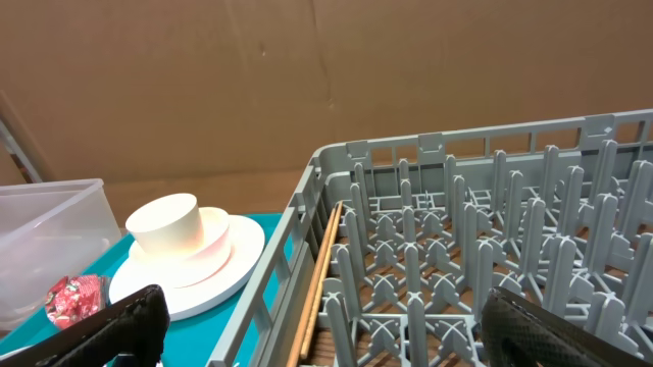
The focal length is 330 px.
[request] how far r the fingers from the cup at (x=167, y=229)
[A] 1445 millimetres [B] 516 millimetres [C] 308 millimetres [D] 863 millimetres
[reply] C
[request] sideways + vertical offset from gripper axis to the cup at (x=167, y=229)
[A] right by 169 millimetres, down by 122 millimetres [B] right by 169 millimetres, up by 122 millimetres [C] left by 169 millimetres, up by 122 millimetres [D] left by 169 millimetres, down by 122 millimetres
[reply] D
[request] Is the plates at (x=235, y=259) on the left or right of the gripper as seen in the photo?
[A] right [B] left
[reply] B
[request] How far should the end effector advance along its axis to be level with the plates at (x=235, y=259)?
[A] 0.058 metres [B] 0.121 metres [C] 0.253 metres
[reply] C
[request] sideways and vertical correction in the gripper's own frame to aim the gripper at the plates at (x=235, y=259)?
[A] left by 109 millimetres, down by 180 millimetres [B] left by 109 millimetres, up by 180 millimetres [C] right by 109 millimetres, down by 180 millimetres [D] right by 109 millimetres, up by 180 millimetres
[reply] A
